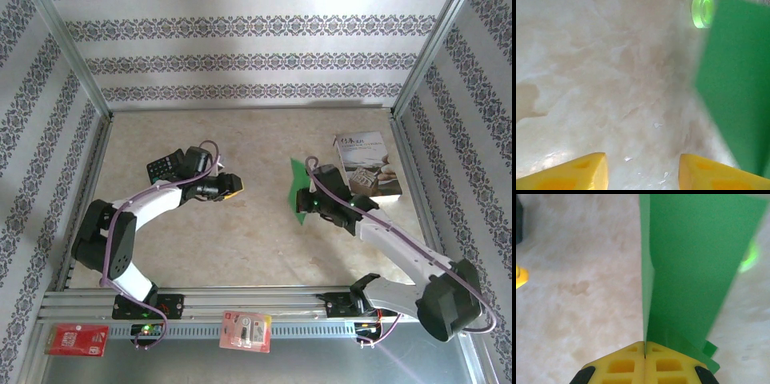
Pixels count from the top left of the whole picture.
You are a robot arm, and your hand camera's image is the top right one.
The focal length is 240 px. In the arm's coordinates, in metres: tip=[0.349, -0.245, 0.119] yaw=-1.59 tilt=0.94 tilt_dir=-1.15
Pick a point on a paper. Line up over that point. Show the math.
Paper: pixel (764, 80)
Going straight down, the gripper lands at: (519, 117)
Gap right in the picture ≈ 0.170 m
Gap up in the picture ≈ 0.017 m
Picture right, in the arm's axes = (cos(yaw), sin(yaw)) = (cos(-1.59), sin(-1.59)) = (-0.019, -1.000)
Picture up, in the arm's axes = (-sin(yaw), cos(yaw)) = (1.000, -0.019)
Move = gap right × picture right + gap up × picture up = 0.170 × (-0.019, -1.000) + 0.017 × (1.000, -0.019) = (0.014, -0.170) m
New position = tip + move = (0.349, -0.245) + (0.014, -0.170) = (0.363, -0.415) m
Length of the move = √(0.014² + (-0.170)²) = 0.171 m
Already lined up (within 0.02 m)? 0.171 ≥ 0.02, so no
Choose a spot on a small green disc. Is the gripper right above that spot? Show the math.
Small green disc: pixel (702, 10)
Going straight down, the gripper lands at: (519, 117)
Gap right in the picture ≈ 0.224 m
Gap up in the picture ≈ 0.095 m
Picture right, in the arm's axes = (cos(yaw), sin(yaw)) = (cos(-1.59), sin(-1.59)) = (-0.019, -1.000)
Picture up, in the arm's axes = (-sin(yaw), cos(yaw)) = (1.000, -0.019)
Move = gap right × picture right + gap up × picture up = 0.224 × (-0.019, -1.000) + 0.095 × (1.000, -0.019) = (0.091, -0.226) m
New position = tip + move = (0.349, -0.245) + (0.091, -0.226) = (0.440, -0.471) m
Length of the move = √(0.091² + (-0.226)²) = 0.244 m
Lined up (within 0.02 m)? 0.244 ≥ 0.02, so no
